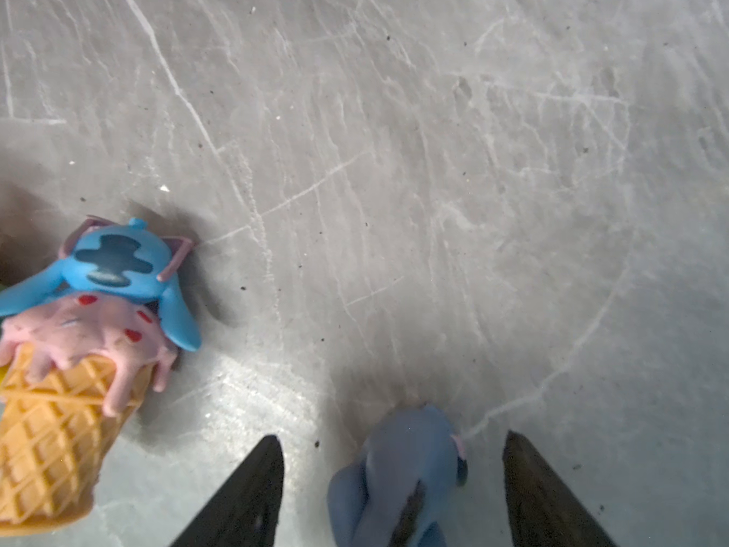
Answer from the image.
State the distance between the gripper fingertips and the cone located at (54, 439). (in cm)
8.2 centimeters
